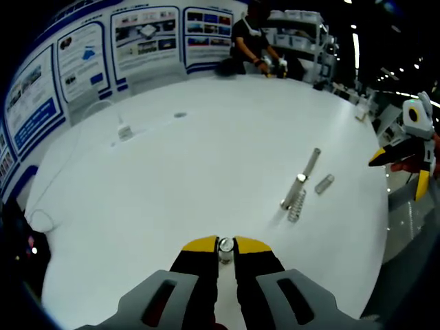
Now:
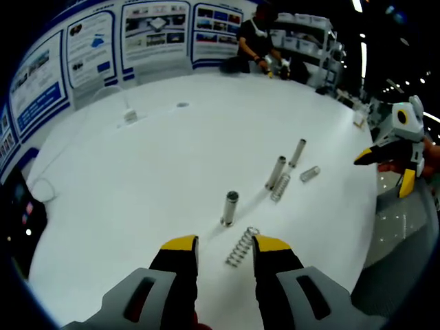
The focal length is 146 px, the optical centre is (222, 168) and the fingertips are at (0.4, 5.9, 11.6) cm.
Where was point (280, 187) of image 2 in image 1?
[297, 204]
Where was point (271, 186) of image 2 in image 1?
[288, 205]
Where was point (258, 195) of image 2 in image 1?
[274, 216]
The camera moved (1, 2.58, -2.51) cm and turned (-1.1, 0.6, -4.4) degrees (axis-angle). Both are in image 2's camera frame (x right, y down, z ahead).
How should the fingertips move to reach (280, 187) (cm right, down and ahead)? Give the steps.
Match in image 1: (297, 204)
Lens distortion: too large to triangulate
Depth by eye ≈ 20.8 cm
Right of the camera ≈ 8.8 cm
Down from the camera ≈ 2.8 cm
From the fingertips = (right, down, depth) - fingertips = (8.8, 2.8, 20.8) - (0.4, 5.9, 11.6) = (8.4, -3.1, 9.2) cm
Would closing now pinch that exact spot? no
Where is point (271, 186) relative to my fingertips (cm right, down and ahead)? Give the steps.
Match in image 1: (288, 205)
Lens distortion: too large to triangulate
Depth by eye ≈ 20.9 cm
Right of the camera ≈ 7.4 cm
Down from the camera ≈ 2.7 cm
From the fingertips = (right, down, depth) - fingertips = (7.4, 2.7, 20.9) - (0.4, 5.9, 11.6) = (7.0, -3.2, 9.3) cm
Would closing now pinch that exact spot? no
